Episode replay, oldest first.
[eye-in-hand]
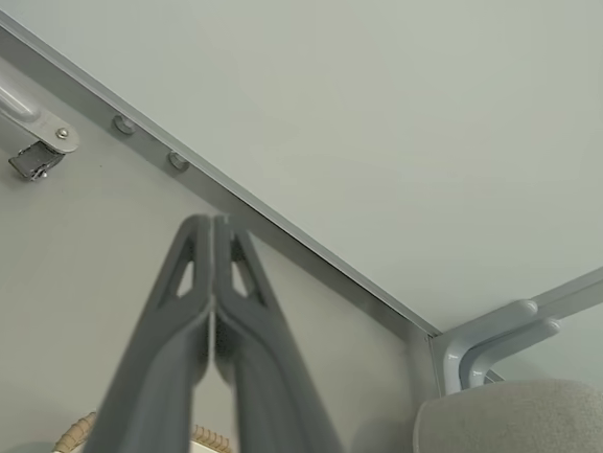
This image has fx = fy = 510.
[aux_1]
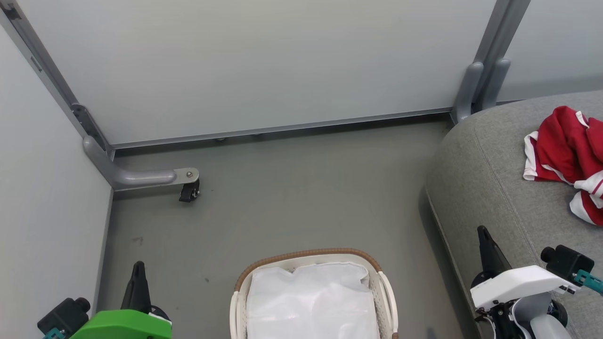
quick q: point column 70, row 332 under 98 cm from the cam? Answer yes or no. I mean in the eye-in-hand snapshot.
yes
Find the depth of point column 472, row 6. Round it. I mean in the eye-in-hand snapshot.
That's 56 cm.
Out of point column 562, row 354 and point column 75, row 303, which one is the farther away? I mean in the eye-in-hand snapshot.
Point column 562, row 354 is farther.
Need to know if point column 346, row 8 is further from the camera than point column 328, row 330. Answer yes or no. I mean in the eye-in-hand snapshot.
no
